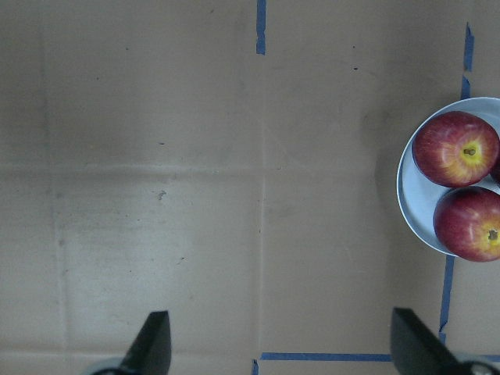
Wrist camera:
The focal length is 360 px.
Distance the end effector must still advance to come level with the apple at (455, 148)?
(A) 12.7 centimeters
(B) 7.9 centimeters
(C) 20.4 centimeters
C
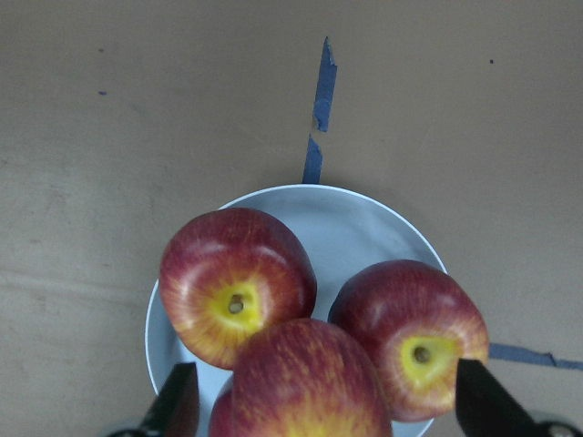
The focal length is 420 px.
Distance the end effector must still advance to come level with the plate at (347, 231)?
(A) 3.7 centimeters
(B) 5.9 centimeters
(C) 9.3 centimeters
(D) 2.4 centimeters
C
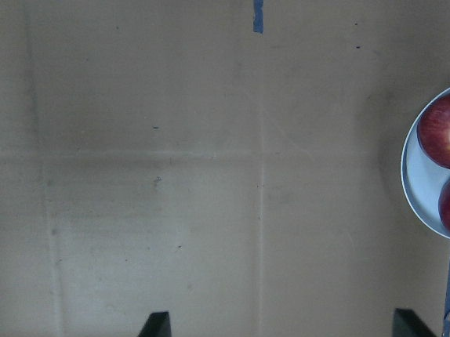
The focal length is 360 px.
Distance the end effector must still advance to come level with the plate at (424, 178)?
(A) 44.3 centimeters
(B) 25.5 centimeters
B
